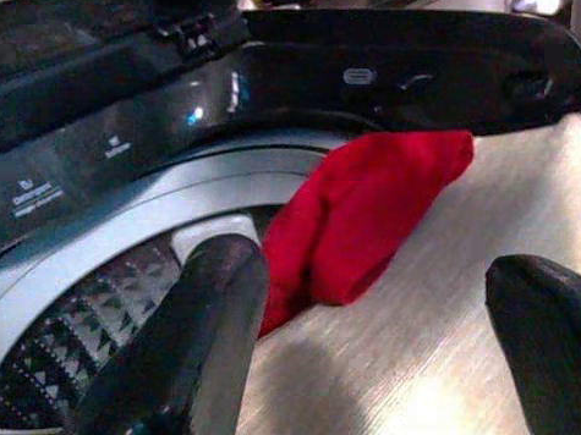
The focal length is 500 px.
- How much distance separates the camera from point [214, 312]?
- 7.2 cm
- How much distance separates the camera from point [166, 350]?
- 6.6 cm
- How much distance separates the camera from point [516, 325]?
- 8.9 cm
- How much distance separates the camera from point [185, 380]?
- 6.2 cm
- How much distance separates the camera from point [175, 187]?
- 66.6 cm
